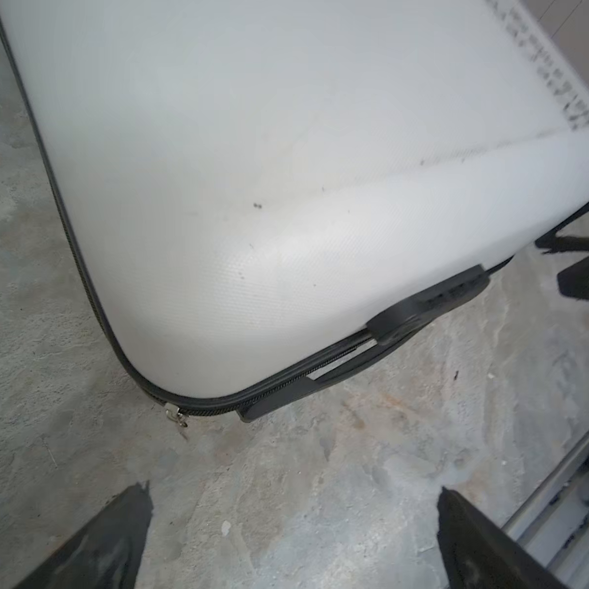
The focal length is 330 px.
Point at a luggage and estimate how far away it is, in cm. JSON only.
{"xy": [306, 162], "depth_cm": 11.2}
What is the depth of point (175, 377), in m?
0.114
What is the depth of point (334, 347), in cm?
14.4
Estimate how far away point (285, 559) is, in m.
0.249
